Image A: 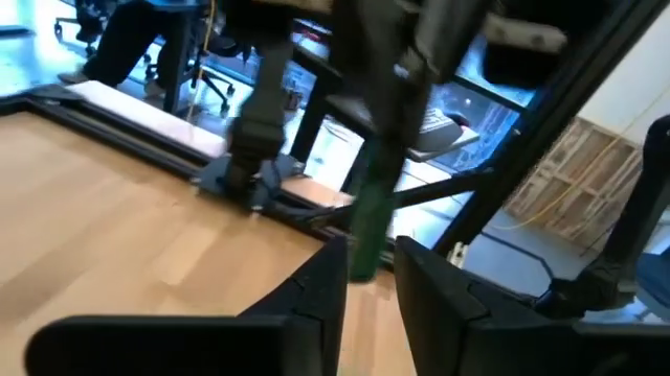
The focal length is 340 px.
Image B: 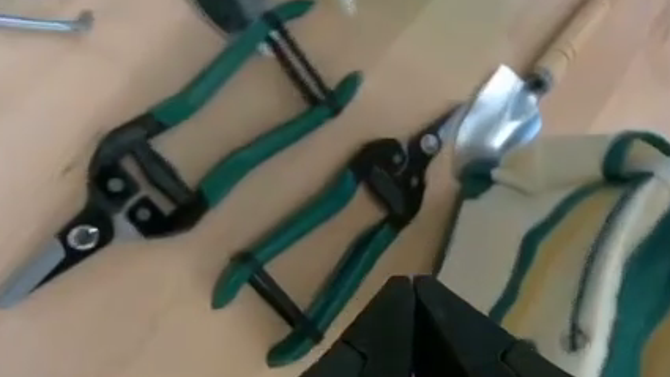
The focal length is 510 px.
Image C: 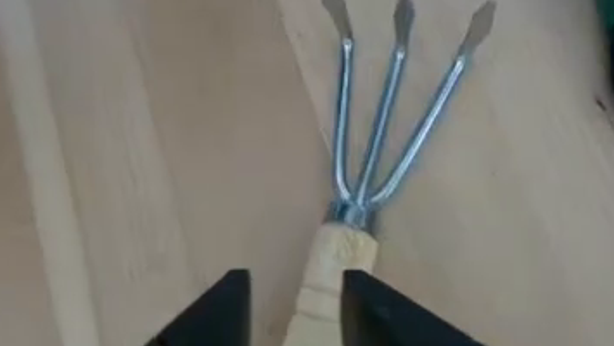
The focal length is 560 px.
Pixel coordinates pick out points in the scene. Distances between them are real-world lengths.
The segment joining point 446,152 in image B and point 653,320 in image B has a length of 0.4 ft.
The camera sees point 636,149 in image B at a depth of 0.6 ft.
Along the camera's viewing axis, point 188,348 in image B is 0.7 ft out.
